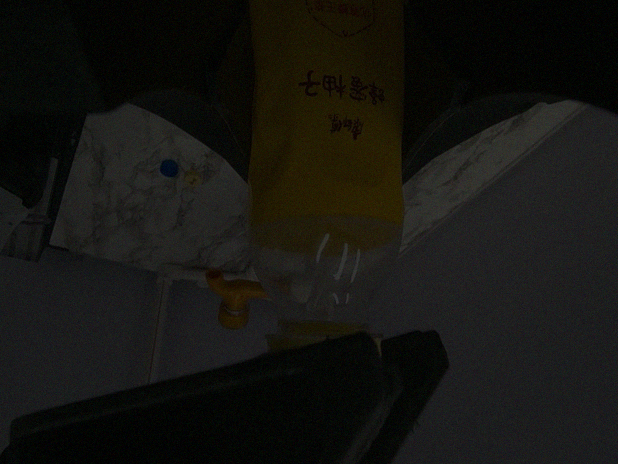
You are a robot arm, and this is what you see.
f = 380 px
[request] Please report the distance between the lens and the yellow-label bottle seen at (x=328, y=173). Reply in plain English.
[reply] That's 9.1cm.
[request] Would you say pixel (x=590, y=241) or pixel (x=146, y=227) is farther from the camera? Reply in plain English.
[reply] Pixel (x=146, y=227) is further away.
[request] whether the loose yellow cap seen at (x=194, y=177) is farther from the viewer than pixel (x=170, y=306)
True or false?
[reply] false
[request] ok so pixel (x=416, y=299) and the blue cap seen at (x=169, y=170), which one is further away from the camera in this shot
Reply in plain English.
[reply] Farther: pixel (x=416, y=299)
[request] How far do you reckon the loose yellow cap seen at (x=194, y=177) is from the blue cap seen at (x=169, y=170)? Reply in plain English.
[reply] I get 4.4cm.
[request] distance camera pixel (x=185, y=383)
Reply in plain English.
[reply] Roughly 8.0cm from the viewpoint.
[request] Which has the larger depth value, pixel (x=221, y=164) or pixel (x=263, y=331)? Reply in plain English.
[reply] It would be pixel (x=263, y=331).
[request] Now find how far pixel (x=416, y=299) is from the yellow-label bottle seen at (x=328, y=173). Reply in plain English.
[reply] Estimated: 83.8cm.
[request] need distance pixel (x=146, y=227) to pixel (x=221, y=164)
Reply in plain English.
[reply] My estimate is 22.9cm.
